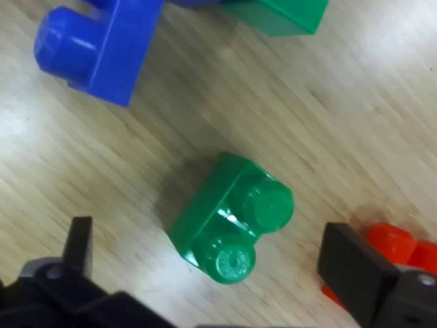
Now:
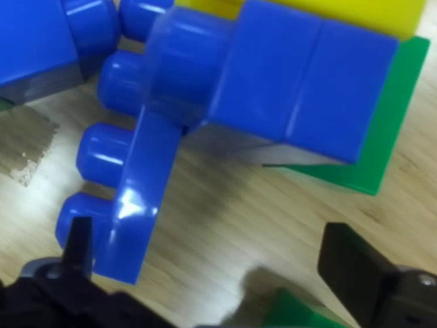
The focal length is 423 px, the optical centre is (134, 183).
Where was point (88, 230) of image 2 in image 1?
on the gripper
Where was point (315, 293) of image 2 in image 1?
[255, 161]
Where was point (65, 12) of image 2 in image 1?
out of view
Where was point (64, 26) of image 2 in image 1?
out of view
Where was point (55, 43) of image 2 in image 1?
out of view
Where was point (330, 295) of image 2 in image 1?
[268, 166]
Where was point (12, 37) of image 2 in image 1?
out of view
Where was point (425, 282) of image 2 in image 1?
on the gripper
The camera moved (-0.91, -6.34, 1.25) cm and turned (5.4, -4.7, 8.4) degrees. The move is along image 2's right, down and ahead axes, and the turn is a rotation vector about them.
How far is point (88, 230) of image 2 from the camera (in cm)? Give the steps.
In image 1: it moves with the camera, so can't triangulate
Depth by eye ≈ 14.2 cm
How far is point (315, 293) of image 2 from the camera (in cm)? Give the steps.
In image 1: (255, 161)
Lens distortion: small
With the camera's turn undone = (255, 161) rotated by (-5.4, 4.7, -8.4) degrees = (291, 180)
Disparity in y = 180 − 293 = -113 px
Pixels from centre = 180 − 183 = -3 px
Depth = (focal length × move down − pixels from centre × move ahead) ÷ disparity = (423 × (-6.34) − (-3) × 1.25) ÷ (-113) = (-2681.82 − (-3.75)) ÷ (-113) = -2678.07 ÷ (-113) = 23.7 cm
